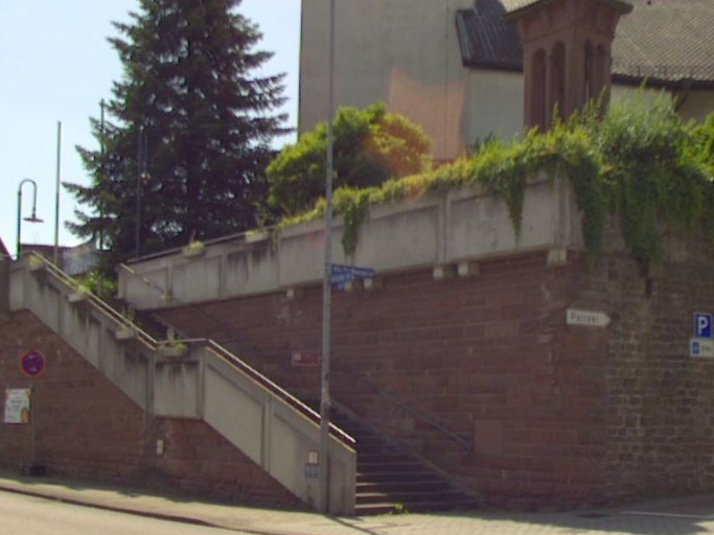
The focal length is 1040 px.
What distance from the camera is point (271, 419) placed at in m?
17.3

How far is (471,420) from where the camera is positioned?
692 inches

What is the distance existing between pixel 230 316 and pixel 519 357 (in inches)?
351

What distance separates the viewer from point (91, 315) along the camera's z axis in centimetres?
2329

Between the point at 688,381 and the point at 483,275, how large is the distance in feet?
12.5

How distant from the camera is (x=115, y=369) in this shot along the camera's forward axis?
21.9 meters

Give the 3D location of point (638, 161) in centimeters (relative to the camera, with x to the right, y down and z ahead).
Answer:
(478, -173, 1821)

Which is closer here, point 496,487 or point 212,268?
point 496,487

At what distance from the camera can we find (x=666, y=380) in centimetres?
1724

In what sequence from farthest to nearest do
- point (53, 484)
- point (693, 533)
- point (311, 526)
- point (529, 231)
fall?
point (53, 484)
point (529, 231)
point (311, 526)
point (693, 533)

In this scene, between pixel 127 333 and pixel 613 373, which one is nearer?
pixel 613 373

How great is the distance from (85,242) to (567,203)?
21896 mm

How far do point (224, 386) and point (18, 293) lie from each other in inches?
416

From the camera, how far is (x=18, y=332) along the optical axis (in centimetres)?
2692

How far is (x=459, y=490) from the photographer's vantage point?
17618 millimetres

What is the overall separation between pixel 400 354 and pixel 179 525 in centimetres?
550

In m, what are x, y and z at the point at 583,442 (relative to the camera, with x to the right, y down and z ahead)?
(3.53, 2.65, 16.10)

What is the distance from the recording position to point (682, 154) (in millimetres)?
18609

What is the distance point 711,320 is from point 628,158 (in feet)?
9.99

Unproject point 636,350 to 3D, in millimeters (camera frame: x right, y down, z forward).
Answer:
(4505, 1327, 16962)

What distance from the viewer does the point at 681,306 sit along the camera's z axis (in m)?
17.7

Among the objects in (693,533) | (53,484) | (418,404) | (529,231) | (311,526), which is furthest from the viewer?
(53,484)

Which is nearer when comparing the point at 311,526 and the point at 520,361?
the point at 311,526
